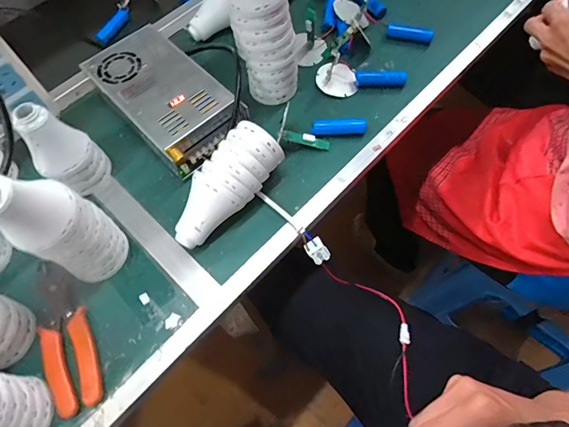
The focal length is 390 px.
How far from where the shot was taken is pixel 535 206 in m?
0.549

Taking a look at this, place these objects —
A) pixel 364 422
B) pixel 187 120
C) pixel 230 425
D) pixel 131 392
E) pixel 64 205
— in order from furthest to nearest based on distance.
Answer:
pixel 230 425, pixel 364 422, pixel 187 120, pixel 131 392, pixel 64 205

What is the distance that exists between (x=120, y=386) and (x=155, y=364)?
0.119ft

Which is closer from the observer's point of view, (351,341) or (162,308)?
(162,308)

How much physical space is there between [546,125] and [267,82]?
0.426 metres

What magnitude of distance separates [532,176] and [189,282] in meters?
0.494

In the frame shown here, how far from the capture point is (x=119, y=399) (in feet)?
1.248

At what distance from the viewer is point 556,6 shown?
0.500 m

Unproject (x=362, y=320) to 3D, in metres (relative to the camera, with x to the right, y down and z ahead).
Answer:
(0.109, 0.149, 0.546)

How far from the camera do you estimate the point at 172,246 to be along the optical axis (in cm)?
44.4

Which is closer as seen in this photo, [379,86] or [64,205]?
[64,205]

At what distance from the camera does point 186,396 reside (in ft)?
3.398

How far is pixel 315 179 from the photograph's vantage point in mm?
477

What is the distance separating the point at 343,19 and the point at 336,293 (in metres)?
0.412

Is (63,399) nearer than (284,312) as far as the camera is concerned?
Yes

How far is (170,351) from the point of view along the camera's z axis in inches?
15.57

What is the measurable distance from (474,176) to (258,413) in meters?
0.803

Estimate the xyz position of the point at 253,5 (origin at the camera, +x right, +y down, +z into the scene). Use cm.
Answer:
(-3.4, -22.7, 41.6)

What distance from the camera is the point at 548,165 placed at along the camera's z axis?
538 mm

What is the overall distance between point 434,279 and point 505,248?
0.476 m

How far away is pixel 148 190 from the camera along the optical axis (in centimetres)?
48.3

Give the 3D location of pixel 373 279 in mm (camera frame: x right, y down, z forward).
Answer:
(265, 195, 1159)

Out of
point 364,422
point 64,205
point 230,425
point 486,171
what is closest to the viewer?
point 64,205
